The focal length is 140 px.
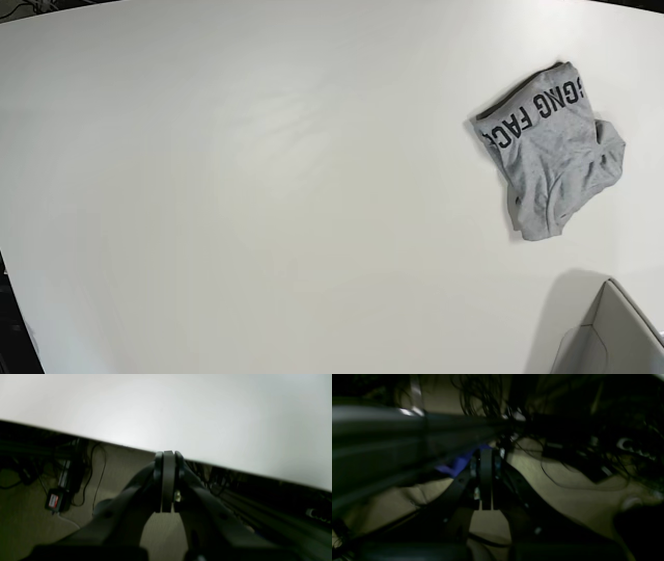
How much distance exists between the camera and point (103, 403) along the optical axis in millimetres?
199

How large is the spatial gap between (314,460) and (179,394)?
178 mm

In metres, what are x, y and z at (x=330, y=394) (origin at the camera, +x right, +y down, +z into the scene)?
(0.186, -0.083, 0.151)

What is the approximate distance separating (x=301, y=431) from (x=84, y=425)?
0.28 metres

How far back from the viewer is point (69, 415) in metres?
0.21

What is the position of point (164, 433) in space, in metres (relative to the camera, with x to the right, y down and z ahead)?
(-0.002, -0.045, 0.183)

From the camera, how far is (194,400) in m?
0.18

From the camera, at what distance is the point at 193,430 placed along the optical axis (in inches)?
6.97

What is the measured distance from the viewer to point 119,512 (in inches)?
2.43

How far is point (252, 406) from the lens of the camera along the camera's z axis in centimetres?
16.5

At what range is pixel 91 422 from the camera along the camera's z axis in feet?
0.67

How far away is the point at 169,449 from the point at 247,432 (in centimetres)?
9.6

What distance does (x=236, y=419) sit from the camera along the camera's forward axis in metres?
0.17

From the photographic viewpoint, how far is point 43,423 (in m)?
0.22

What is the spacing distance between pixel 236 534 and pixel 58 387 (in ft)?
0.94

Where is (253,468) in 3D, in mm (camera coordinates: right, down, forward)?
(105, 2, 166)

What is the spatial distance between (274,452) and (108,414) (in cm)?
21.6

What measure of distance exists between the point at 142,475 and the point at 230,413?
14.1 centimetres
